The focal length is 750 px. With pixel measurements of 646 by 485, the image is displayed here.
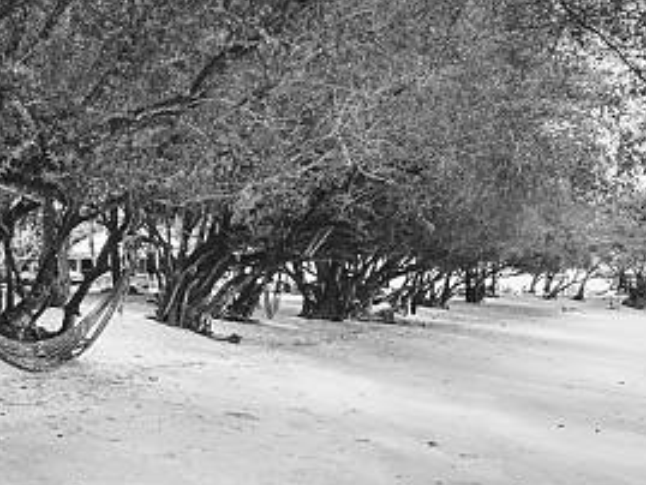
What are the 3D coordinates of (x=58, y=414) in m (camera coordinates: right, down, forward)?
(-2.83, 1.84, 7.56)

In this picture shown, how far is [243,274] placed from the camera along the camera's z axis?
65.9ft

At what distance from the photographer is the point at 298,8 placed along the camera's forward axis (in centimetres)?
724

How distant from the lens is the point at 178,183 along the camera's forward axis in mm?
10162

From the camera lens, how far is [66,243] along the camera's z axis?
11343 millimetres

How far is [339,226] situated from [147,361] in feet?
25.7

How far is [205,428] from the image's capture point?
24.9 feet

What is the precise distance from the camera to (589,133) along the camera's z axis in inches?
551

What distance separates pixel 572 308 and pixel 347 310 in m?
35.8

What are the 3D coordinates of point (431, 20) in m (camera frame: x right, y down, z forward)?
(1.22, -2.65, 9.68)

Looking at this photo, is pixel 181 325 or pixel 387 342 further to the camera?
pixel 387 342

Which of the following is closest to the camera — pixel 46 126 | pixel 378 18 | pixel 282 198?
pixel 46 126

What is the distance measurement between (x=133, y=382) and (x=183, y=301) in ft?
24.2

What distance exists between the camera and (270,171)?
37.7 ft

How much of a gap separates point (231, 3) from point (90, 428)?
4231 millimetres

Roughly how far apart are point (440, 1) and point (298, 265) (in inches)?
557

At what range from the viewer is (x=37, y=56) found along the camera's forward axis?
7.46 metres

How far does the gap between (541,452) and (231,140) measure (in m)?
4.96

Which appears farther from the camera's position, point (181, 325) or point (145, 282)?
point (145, 282)

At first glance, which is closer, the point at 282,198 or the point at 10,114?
the point at 10,114

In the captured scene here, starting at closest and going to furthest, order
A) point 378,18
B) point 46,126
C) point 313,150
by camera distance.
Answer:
point 46,126, point 378,18, point 313,150

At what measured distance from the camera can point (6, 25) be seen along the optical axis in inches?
265

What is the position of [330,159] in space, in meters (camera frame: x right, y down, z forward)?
(0.05, -1.31, 12.45)
